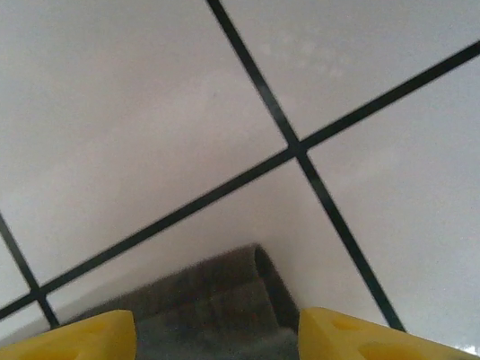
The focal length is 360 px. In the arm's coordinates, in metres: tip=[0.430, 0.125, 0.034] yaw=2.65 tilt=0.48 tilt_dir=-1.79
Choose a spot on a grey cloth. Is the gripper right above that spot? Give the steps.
Grey cloth: at (215, 349)
Going straight down, the gripper lands at: (223, 309)
Offset right in the image ~ -0.003 m
Offset up in the image ~ -0.014 m
Image right, in the arm's axes = (cos(yaw), sin(yaw)) = (cos(2.65), sin(2.65)) = (-0.882, 0.472)
Image up, in the arm's axes = (-sin(yaw), cos(yaw)) = (-0.472, -0.882)
Move = offset right * image right + offset up * image up = -0.003 * (-0.882, 0.472) + (-0.014) * (-0.472, -0.882) = (0.009, 0.011) m
Target = tip + move = (0.430, 0.125) + (0.009, 0.011) = (0.439, 0.136) m
Length of the move = sqrt(0.009**2 + 0.011**2) = 0.014 m
Lined up (within 0.02 m)? 0.014 < 0.02, so yes
